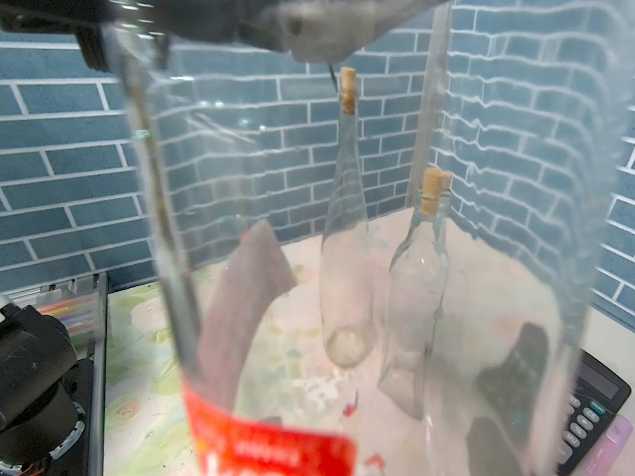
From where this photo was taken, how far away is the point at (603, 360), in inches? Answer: 17.1
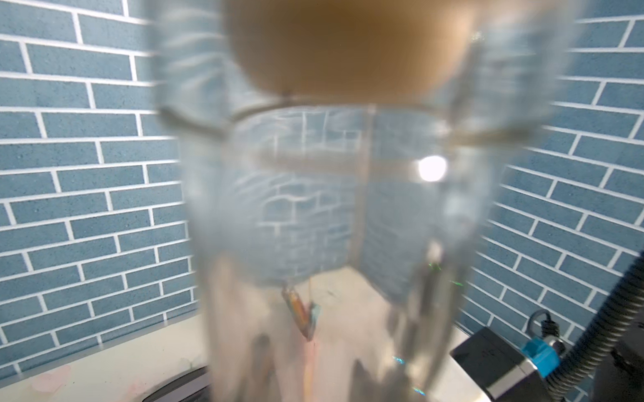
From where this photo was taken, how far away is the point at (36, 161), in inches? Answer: 15.2
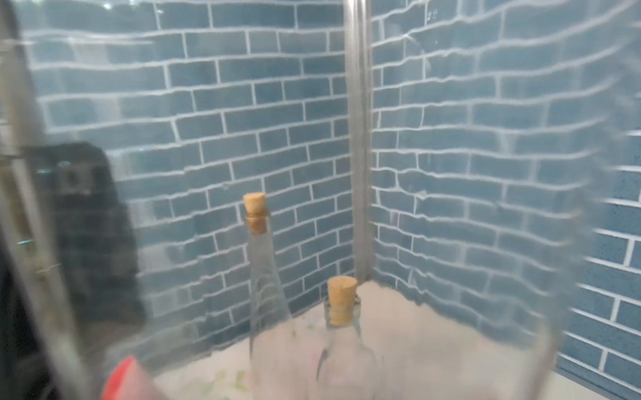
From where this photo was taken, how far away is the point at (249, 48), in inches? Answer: 25.1
